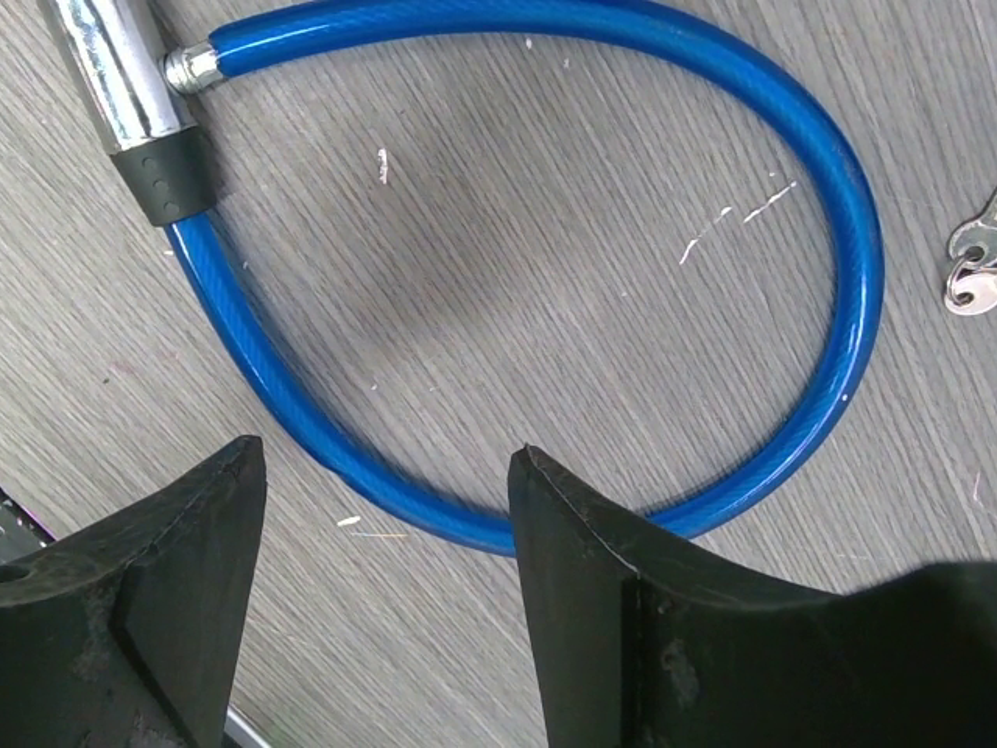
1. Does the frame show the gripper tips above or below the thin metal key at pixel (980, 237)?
below
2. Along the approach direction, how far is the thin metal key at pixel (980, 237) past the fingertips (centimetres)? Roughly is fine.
8
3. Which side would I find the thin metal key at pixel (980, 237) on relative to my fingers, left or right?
right
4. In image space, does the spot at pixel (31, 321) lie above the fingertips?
yes
